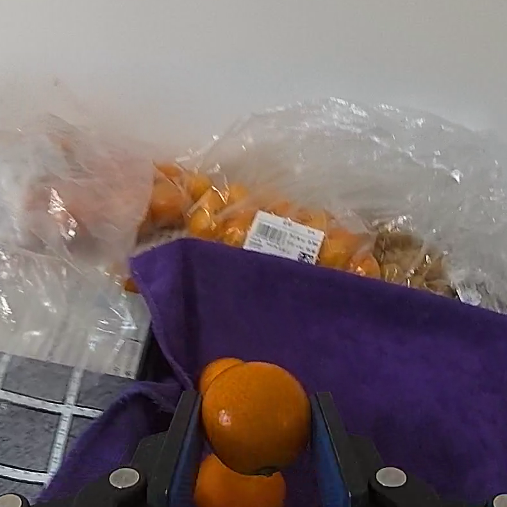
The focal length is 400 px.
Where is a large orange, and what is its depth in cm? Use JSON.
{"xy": [256, 420], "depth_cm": 10.1}
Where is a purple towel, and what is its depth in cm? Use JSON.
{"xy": [416, 371], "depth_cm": 26.5}
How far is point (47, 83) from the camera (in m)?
0.312
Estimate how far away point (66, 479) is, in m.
0.122
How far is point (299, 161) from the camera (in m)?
0.324
